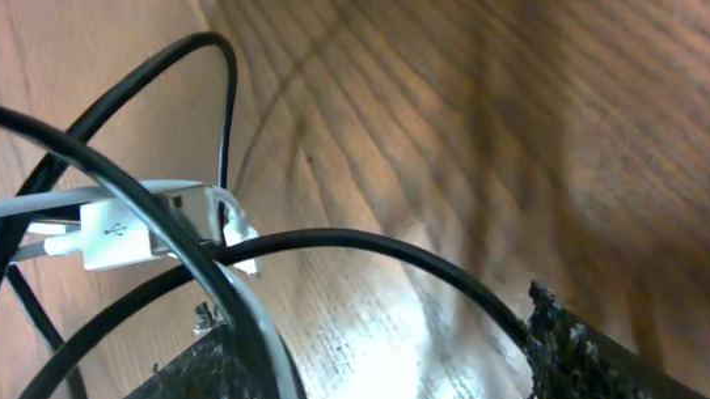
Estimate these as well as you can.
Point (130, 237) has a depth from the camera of 11 cm.
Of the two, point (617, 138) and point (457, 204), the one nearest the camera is point (617, 138).
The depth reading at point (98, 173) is 9 cm.
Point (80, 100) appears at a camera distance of 34 cm.
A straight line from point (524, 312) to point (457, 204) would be 4 cm long.
